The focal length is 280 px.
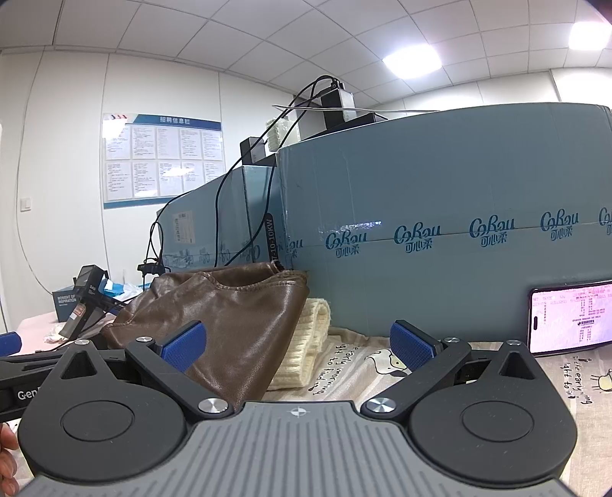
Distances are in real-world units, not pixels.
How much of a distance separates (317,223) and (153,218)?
208.9cm

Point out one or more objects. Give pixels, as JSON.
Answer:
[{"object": "phone", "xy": [570, 317]}]

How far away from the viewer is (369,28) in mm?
2009

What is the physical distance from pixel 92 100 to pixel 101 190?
2.561 ft

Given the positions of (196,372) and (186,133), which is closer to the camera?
(196,372)

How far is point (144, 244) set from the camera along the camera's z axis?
78.83 inches

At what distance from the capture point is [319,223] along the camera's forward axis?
1.168 feet

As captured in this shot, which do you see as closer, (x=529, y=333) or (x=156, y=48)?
(x=529, y=333)

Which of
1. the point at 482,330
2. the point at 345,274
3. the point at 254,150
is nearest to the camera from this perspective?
the point at 482,330

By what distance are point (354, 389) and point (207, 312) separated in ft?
0.577

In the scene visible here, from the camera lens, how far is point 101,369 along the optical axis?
0.063m

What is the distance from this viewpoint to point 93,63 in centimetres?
152.4

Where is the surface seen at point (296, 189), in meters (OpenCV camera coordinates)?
(0.000, -0.084, 0.367)

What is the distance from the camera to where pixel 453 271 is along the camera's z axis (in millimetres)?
278

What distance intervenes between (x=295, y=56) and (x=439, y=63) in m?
1.786

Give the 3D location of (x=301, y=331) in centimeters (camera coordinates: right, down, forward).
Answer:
(0.5, 8.3, 29.9)

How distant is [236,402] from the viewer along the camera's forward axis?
0.210 meters

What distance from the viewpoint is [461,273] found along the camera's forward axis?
27.3cm
